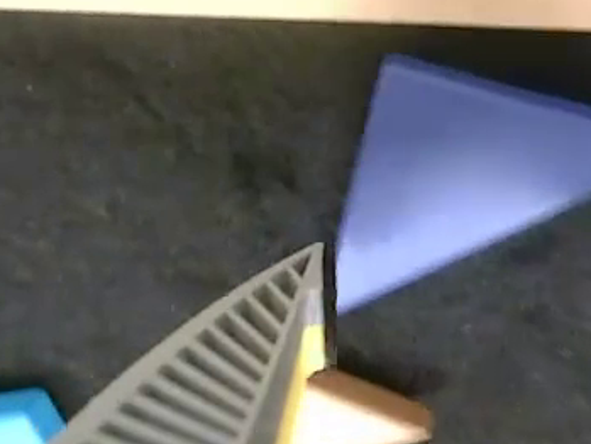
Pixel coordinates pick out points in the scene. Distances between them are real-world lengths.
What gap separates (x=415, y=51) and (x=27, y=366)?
0.107 meters

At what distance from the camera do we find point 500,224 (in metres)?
0.134

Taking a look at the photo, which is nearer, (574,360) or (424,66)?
(424,66)

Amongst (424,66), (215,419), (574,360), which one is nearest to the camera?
(215,419)

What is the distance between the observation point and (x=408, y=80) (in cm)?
12.4

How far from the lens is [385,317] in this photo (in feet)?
0.489

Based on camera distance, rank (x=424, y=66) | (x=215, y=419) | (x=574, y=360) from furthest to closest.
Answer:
(x=574, y=360) → (x=424, y=66) → (x=215, y=419)

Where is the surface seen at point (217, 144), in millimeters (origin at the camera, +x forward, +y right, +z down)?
(138, -14, -14)

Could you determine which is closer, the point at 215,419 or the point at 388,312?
the point at 215,419

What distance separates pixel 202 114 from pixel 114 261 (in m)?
0.037

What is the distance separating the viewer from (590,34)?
0.382 feet

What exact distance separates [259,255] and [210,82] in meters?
0.035

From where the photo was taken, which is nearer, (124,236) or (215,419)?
(215,419)

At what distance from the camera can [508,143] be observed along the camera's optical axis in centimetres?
12.6

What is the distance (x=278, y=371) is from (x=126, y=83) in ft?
0.195

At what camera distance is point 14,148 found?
0.478 feet

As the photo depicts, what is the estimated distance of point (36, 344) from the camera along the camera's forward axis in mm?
168

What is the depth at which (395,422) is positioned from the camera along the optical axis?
150mm

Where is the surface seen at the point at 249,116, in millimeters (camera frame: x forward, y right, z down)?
(134, -8, -18)

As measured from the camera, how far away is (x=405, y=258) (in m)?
0.140

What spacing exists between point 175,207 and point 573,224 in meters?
0.072

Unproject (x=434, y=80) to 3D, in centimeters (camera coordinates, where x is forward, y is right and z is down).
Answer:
(12.3, 2.3, -2.3)

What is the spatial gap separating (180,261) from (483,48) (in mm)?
70
